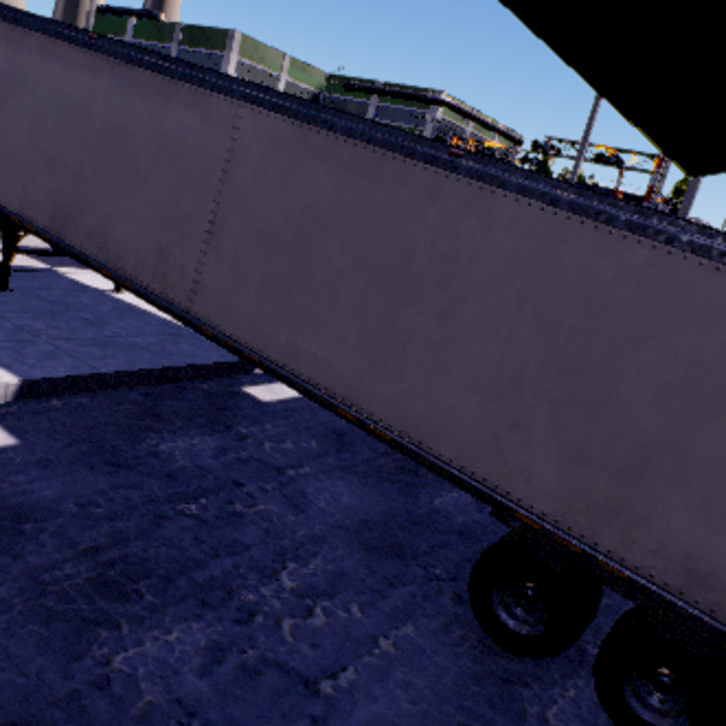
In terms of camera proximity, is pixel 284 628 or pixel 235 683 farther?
pixel 284 628

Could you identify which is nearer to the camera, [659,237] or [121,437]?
[659,237]

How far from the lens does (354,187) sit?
7.01 m

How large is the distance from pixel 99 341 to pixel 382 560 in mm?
5086

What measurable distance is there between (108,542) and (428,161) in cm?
452

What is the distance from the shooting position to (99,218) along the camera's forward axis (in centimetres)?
915

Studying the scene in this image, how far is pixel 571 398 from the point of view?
5.98m

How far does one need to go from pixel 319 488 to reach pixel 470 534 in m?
1.93

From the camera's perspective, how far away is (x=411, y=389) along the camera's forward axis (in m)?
6.80

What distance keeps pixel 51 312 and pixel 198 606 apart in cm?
636

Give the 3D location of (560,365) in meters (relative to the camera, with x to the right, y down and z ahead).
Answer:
(1.66, 0.02, 6.01)

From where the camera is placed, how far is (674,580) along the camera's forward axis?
222 inches

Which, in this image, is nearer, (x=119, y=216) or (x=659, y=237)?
(x=659, y=237)

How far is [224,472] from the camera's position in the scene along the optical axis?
8086mm

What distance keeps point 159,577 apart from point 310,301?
10.2 feet

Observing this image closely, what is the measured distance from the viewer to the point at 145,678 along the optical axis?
4.85 m

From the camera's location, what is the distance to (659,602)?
5675mm

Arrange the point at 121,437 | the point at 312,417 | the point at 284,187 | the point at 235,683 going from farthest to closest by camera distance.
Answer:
the point at 312,417 > the point at 121,437 > the point at 284,187 > the point at 235,683

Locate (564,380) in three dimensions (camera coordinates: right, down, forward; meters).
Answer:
(1.70, 0.15, 6.00)

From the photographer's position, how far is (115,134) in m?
8.88

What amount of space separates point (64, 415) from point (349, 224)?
410 cm

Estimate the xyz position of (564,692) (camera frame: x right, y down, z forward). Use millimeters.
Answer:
(1778, 2915, 6222)

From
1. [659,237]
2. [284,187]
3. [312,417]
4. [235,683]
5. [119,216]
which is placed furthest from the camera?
[312,417]
